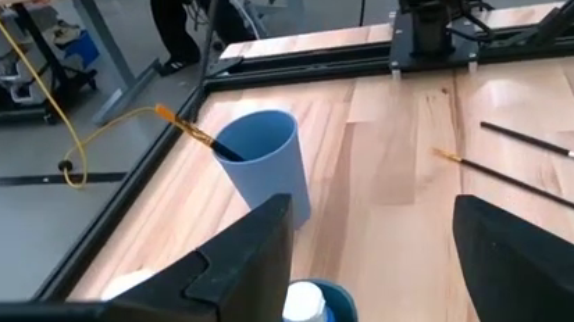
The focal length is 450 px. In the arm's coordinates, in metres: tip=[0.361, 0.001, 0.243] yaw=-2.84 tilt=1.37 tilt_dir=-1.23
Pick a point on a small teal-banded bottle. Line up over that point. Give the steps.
Small teal-banded bottle: pixel (309, 318)
Where the gripper would land: below the image
Offset right in the image ~ -0.054 m
Offset up in the image ~ 0.083 m
Image right, in the arm's axes = (cos(yaw), sin(yaw)) = (cos(-2.84), sin(-2.84)) = (-0.955, -0.297)
Image up, in the arm's axes = (-sin(yaw), cos(yaw)) = (0.297, -0.955)
Move = offset right * image right + offset up * image up = -0.054 * (-0.955, -0.297) + 0.083 * (0.297, -0.955) = (0.076, -0.063) m
Goal = tip + move = (0.361, 0.001) + (0.076, -0.063) = (0.437, -0.062) m
Distance to move = sqrt(0.076**2 + (-0.063)**2) = 0.099 m
Lined up before moving (within 0.02 m)? 0.099 >= 0.02, so no
